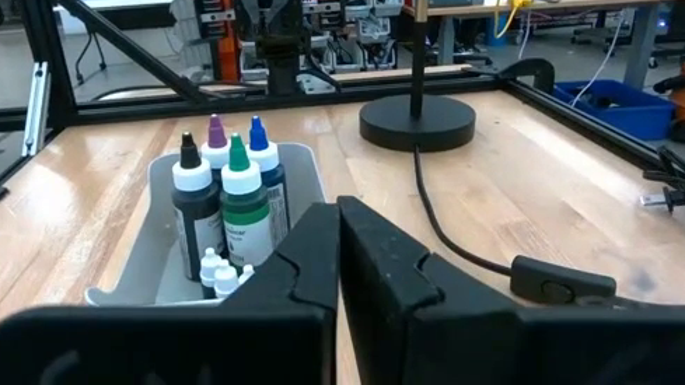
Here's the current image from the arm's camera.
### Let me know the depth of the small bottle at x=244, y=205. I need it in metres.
around 0.320 m

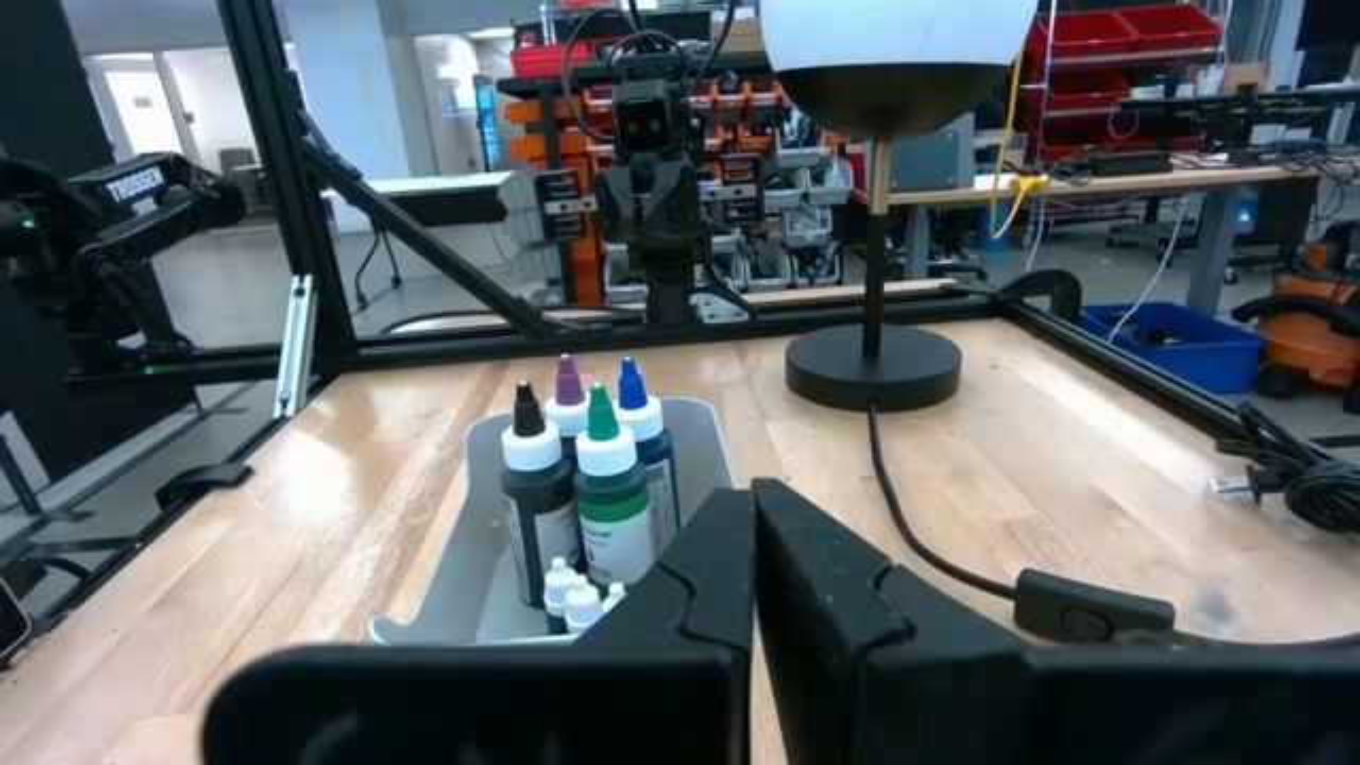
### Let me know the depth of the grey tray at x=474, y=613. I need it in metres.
around 0.341 m

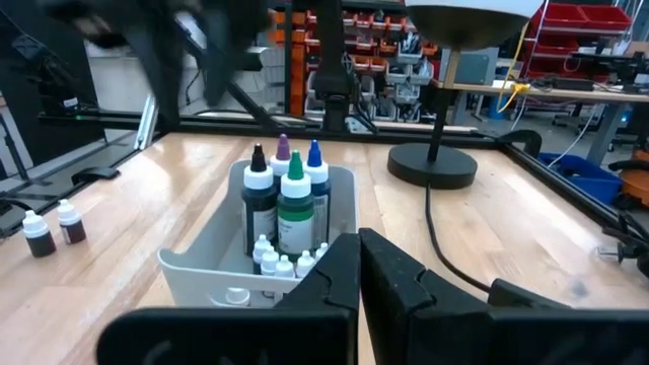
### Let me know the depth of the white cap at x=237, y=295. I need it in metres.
around 0.211 m

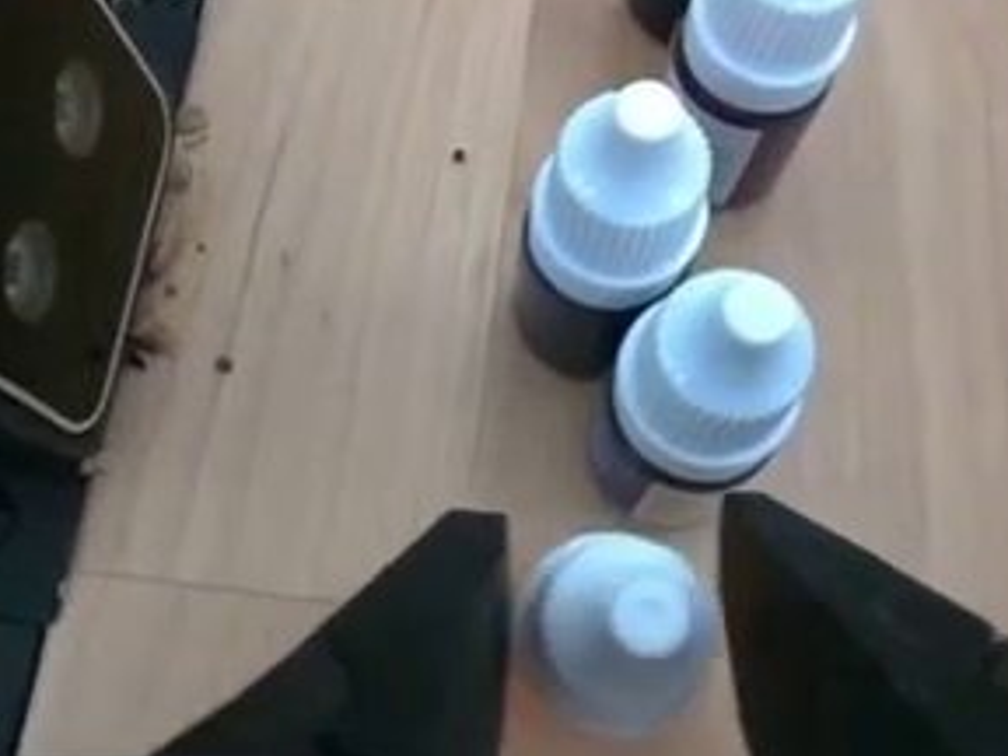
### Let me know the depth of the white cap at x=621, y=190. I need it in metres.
around 0.102 m

